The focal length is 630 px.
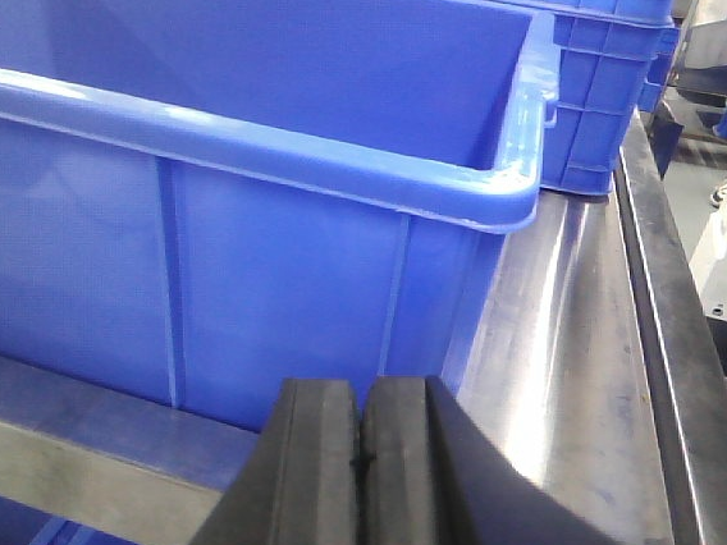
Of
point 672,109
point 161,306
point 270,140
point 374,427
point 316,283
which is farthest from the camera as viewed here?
point 672,109

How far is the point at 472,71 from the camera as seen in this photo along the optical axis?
51.1 cm

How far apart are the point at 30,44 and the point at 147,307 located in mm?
423

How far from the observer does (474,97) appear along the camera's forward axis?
1.711 ft

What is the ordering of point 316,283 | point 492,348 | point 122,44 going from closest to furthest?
1. point 316,283
2. point 492,348
3. point 122,44

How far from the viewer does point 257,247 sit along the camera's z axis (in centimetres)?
25.7

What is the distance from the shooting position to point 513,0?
1.752 feet

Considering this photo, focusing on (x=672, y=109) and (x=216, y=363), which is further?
(x=672, y=109)

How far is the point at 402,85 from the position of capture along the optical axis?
531 mm

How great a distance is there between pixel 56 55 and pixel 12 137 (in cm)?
40.7

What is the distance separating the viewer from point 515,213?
0.211 m

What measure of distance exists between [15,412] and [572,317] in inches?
13.63

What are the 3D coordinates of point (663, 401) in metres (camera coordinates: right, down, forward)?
(0.171, 0.074, 0.368)

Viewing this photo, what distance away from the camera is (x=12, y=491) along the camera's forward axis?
316 millimetres

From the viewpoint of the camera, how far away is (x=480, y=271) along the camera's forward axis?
25.1 centimetres

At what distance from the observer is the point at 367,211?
0.765ft

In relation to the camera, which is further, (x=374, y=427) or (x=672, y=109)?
(x=672, y=109)

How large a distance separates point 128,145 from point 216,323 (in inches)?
3.55

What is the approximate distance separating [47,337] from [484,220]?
23.5 centimetres

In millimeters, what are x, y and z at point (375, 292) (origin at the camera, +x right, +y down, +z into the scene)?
(5, 8, 254)

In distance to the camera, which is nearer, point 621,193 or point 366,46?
point 366,46

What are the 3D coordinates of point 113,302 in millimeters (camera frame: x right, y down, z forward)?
(-117, 14, 296)

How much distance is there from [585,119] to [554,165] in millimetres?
52
